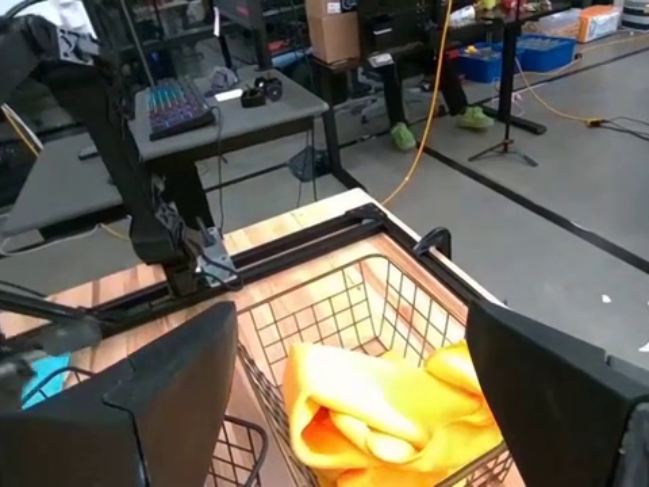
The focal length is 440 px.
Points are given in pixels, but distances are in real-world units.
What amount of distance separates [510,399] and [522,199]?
265.4 cm

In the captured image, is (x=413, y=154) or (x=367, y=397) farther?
(x=413, y=154)

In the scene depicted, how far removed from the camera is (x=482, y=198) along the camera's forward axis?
2.58 m

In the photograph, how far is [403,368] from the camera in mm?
484

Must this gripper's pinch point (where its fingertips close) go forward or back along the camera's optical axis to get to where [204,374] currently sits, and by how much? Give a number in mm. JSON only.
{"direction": "back", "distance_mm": 28}

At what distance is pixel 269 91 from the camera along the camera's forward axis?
1.19 metres

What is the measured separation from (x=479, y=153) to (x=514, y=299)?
1478 mm

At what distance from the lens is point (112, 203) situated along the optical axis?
3.341 feet

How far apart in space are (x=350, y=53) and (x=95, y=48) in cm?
223.2

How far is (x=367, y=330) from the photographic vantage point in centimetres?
64.3

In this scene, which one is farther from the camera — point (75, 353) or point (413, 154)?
point (413, 154)

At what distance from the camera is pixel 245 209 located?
284.3 centimetres

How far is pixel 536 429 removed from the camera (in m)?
0.08

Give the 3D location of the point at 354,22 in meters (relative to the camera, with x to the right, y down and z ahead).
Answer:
(0.166, -1.216, 2.416)

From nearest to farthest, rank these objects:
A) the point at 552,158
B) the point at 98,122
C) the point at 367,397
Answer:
1. the point at 367,397
2. the point at 98,122
3. the point at 552,158

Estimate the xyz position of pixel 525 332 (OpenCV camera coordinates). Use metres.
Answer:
(0.039, 0.017, 0.086)

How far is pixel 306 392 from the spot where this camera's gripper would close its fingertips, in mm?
320

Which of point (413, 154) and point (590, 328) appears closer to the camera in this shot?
point (590, 328)

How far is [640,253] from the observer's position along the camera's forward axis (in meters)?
1.99

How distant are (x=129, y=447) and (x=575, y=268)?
2237mm

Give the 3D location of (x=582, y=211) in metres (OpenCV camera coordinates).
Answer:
(1.353, -0.167, 2.324)

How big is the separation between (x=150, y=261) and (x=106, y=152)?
18.2 centimetres

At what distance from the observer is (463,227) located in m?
2.36

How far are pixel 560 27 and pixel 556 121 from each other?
1.95 metres

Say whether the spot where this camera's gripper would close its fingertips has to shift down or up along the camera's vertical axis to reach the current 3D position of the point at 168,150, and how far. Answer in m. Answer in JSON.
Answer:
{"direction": "up", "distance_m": 0.233}

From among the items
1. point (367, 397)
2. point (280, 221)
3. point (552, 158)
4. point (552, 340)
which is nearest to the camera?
point (552, 340)

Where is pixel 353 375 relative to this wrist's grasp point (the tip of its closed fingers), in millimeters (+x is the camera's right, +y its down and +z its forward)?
(22, 120, 355)
